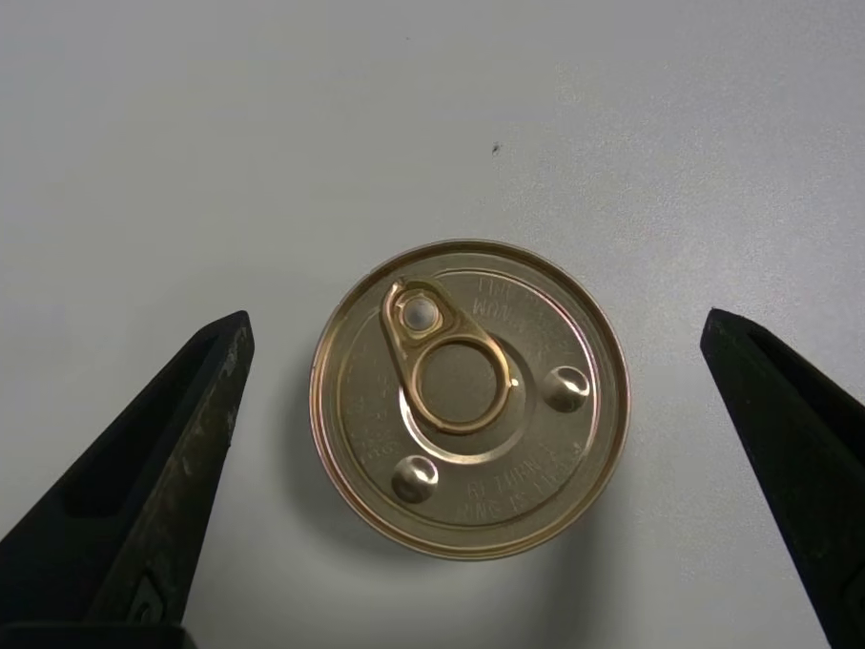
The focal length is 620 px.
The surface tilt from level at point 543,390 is 8 deg.
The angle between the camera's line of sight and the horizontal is 78 deg.
